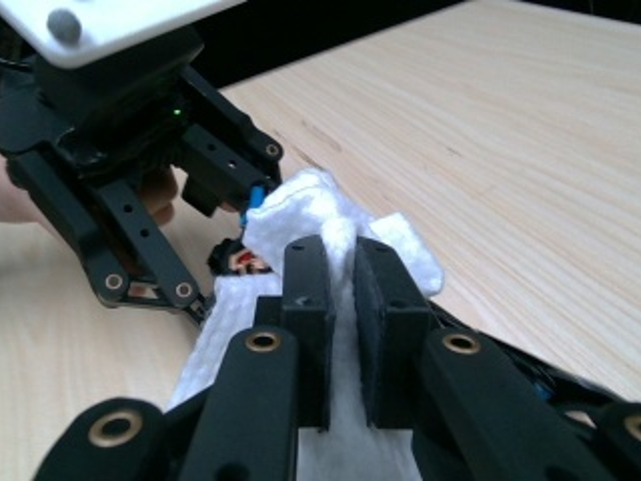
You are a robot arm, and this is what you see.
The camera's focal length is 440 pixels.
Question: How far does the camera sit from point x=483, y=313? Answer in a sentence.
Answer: The distance from the camera to point x=483, y=313 is 202 millimeters.

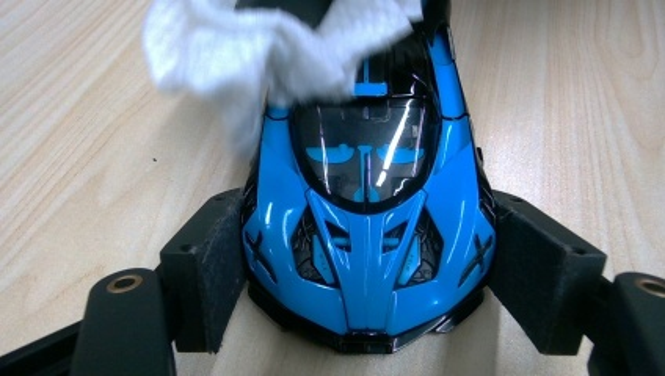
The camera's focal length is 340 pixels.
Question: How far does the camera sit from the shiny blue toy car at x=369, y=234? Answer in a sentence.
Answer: The distance from the camera to the shiny blue toy car at x=369, y=234 is 77 millimeters.

